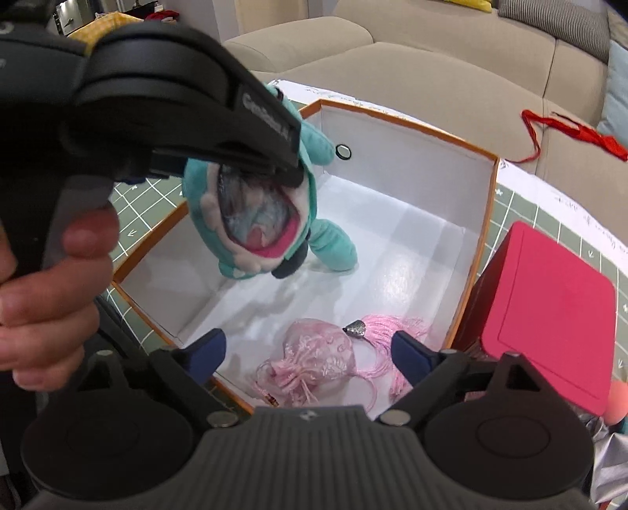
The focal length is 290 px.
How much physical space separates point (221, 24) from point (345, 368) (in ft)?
8.126

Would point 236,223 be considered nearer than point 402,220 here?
Yes

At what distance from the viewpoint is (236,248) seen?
14.9 cm

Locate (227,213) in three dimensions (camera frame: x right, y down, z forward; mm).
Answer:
(-40, -25, 139)

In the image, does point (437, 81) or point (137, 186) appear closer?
point (137, 186)

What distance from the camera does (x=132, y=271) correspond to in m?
0.189

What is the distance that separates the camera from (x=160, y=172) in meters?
0.123

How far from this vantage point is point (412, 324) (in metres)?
0.261

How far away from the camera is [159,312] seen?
23.2cm

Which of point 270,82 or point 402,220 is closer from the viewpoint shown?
point 402,220

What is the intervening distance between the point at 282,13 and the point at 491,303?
2952 mm

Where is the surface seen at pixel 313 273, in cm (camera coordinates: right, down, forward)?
(0.4, 0.9, 30.3)

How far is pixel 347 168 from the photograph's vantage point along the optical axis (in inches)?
14.18

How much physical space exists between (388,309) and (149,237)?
21.8 cm

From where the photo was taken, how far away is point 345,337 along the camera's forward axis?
0.778ft

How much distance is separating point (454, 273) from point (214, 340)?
255mm

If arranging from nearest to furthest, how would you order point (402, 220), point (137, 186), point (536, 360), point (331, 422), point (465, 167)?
point (331, 422)
point (536, 360)
point (465, 167)
point (402, 220)
point (137, 186)

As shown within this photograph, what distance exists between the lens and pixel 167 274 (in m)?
0.223

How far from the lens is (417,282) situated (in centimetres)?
28.6

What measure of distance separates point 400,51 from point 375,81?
372 mm

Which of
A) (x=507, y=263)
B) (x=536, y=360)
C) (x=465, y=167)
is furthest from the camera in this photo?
(x=465, y=167)

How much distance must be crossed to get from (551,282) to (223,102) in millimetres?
208

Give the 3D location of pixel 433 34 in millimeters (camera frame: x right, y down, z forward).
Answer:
(469, -875, 785)
